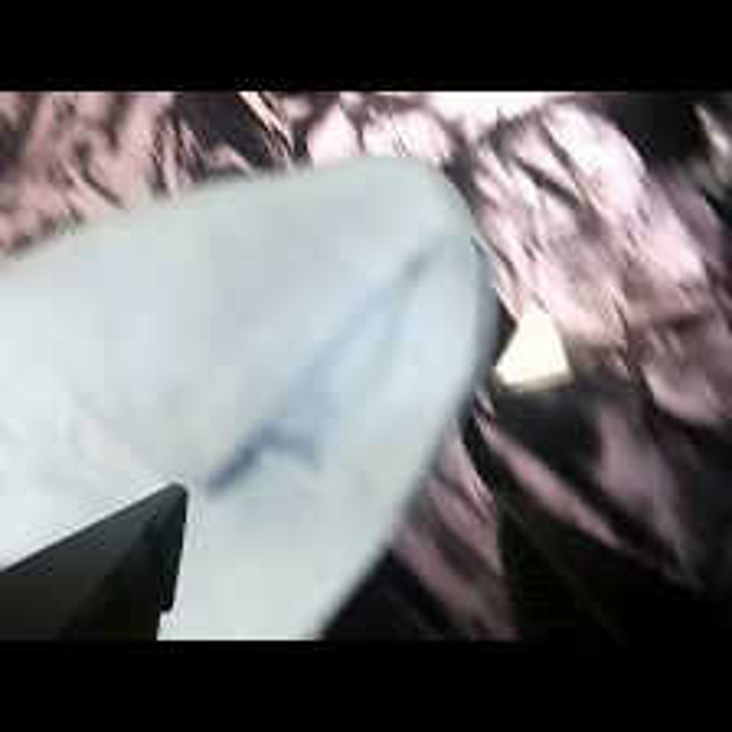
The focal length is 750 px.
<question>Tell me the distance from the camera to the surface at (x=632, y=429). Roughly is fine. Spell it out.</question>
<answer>twenty-five centimetres</answer>
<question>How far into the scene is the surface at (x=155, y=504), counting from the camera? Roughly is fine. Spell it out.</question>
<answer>seventeen centimetres</answer>
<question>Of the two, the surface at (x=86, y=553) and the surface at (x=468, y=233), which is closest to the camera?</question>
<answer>the surface at (x=86, y=553)</answer>
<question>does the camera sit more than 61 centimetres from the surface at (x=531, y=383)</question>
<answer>no</answer>
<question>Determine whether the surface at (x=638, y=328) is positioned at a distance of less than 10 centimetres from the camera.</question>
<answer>no</answer>
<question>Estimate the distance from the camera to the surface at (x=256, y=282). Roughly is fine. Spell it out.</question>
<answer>thirty centimetres</answer>
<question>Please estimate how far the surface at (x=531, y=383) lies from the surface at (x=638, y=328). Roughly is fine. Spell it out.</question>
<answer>four centimetres</answer>
